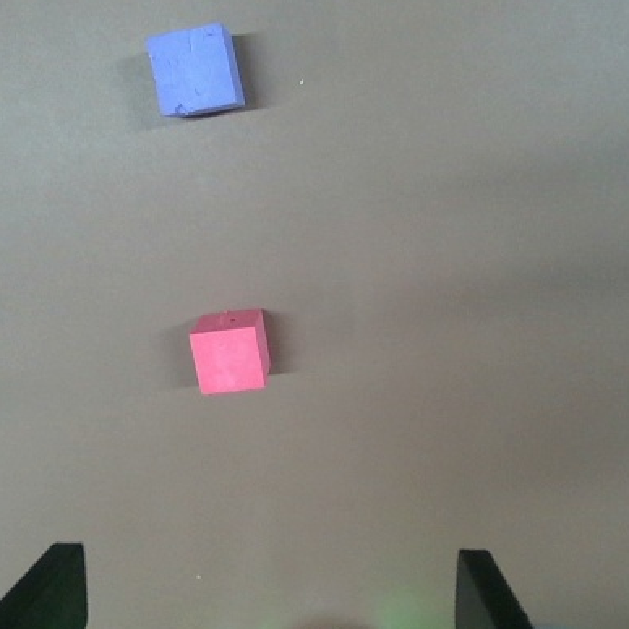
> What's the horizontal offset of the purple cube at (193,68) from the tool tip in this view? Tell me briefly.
From here, 8.2cm left.
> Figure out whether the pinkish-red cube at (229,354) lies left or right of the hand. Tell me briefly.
Left, as far as I can tell.
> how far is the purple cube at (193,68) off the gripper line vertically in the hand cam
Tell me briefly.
About 25.0cm up.
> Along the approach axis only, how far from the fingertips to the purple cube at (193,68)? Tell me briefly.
Estimated 34.7cm.
